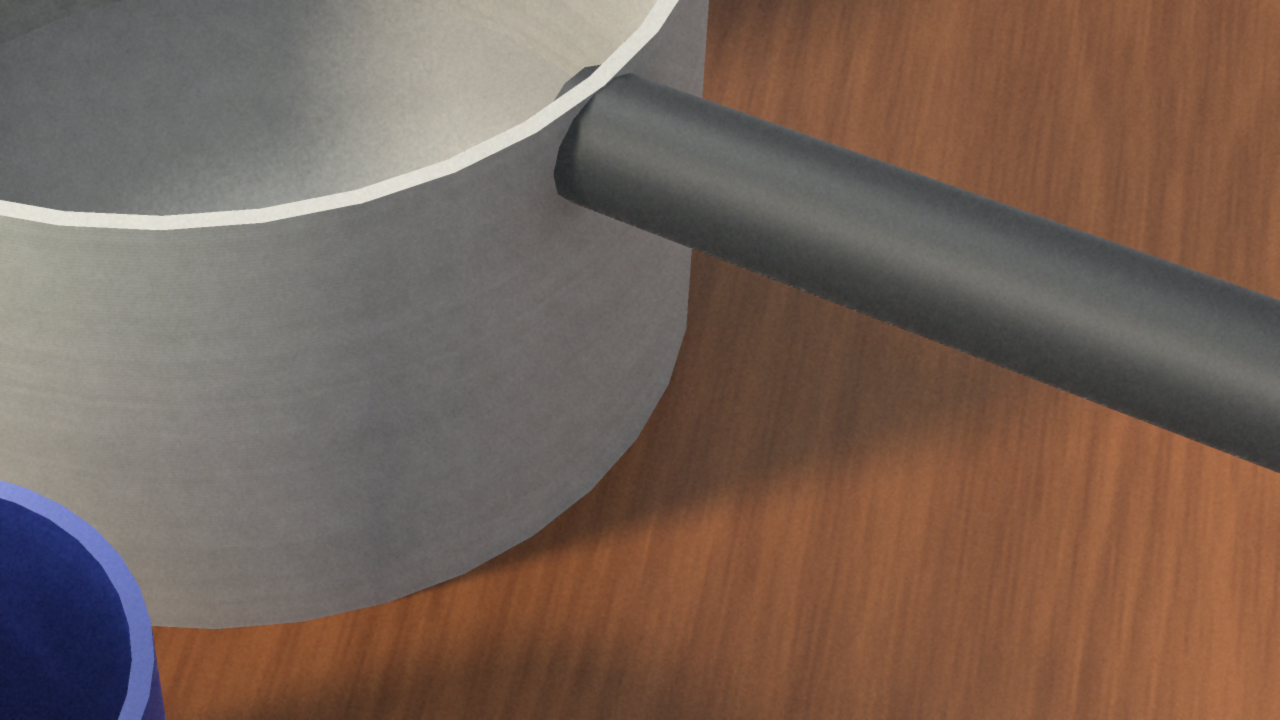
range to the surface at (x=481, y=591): 0.551 meters.
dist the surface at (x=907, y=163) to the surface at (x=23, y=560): 0.219 meters.
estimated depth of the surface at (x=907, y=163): 0.625 meters.
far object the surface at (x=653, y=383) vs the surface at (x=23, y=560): The surface at (x=653, y=383).
